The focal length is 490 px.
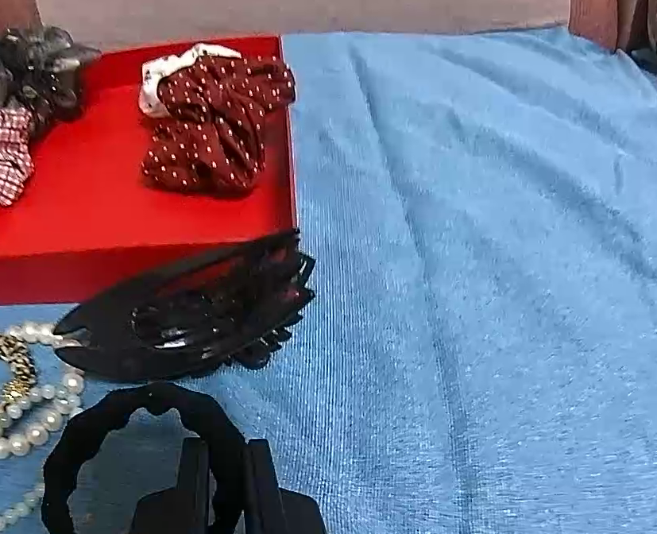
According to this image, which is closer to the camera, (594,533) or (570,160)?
(594,533)

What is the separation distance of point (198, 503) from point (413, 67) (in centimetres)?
39.5

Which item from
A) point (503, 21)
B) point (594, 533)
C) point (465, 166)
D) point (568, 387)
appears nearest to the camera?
point (594, 533)

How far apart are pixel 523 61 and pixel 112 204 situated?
0.405m

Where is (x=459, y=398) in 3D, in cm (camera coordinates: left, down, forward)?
(-5.4, 5.0, 18.6)

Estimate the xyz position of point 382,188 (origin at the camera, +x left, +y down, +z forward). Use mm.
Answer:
(-32, -44, 275)

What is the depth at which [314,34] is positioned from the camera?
1.585 ft

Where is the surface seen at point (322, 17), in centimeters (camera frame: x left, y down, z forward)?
(-0.7, -27.5, 49.1)

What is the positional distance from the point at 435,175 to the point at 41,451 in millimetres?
253

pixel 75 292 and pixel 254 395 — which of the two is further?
pixel 75 292

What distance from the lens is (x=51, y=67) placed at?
0.297 m

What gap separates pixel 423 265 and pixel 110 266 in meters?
0.145

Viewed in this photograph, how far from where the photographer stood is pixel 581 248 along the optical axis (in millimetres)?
251

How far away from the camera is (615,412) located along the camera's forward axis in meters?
0.182

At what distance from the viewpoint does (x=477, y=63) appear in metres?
0.414

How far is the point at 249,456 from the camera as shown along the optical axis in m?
0.102

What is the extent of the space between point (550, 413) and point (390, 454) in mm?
72

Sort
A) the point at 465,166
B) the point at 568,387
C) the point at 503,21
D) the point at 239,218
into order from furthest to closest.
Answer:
the point at 503,21 > the point at 465,166 > the point at 239,218 > the point at 568,387

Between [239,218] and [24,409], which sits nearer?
[24,409]

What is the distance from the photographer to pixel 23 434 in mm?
156

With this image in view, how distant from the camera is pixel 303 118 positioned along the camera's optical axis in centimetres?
32.8

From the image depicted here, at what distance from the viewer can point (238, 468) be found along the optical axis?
0.369ft

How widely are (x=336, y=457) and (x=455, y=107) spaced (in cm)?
27.5
